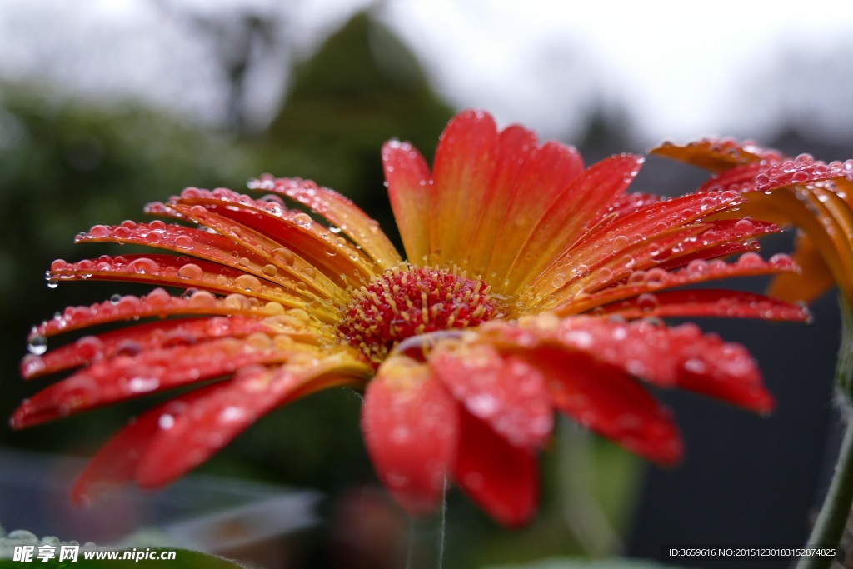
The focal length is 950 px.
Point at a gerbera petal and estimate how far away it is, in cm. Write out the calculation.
Position in the image: (147, 374)
Edge pixels: (14, 412), (291, 341)
Size in pixels = √((291 − 14)² + (412 − 341)²) = 286 px
Actual size ≈ 3.4 cm
Depth = focal length × actual size / size in pixels = 950 × 3.4 / 286 = 11.3 cm
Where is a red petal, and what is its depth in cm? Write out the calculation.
Position in the image: (647, 353)
Edge pixels: (481, 327), (760, 379)
Size in pixels = √((760 − 481)² + (379 − 327)²) = 284 px
Actual size ≈ 3.1 cm
Depth = focal length × actual size / size in pixels = 950 × 3.1 / 284 = 10.4 cm
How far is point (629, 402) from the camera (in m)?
0.102
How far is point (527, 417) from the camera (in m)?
0.098
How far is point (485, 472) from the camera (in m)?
0.102
